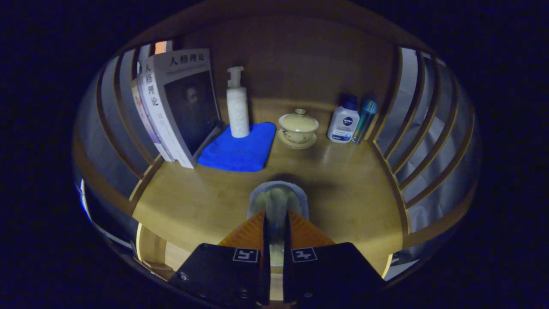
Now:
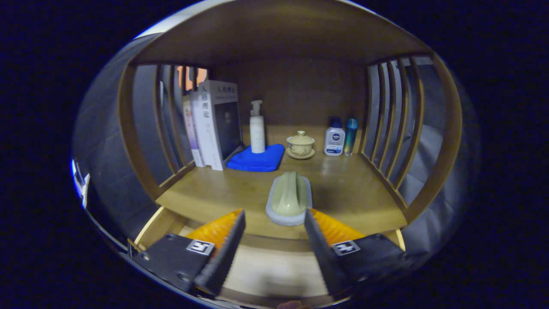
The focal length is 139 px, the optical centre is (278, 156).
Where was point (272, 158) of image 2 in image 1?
[256, 152]
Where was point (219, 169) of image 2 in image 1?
[189, 166]
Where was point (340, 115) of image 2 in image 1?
[356, 93]
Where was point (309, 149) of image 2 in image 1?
[310, 136]
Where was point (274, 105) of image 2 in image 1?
[263, 72]
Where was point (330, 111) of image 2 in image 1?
[342, 86]
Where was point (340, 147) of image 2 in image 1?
[350, 134]
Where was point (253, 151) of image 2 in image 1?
[233, 135]
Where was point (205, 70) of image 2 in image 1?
[167, 42]
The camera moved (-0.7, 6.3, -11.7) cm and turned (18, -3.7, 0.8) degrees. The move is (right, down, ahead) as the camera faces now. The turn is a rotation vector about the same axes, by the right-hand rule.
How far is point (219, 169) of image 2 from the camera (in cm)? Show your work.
Same point in image 1: (189, 166)
Lens distortion: too large to triangulate
Depth ≈ 35.0 cm
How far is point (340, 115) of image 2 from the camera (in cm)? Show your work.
Same point in image 1: (356, 93)
Lens distortion: too large to triangulate
Depth ≈ 38.4 cm
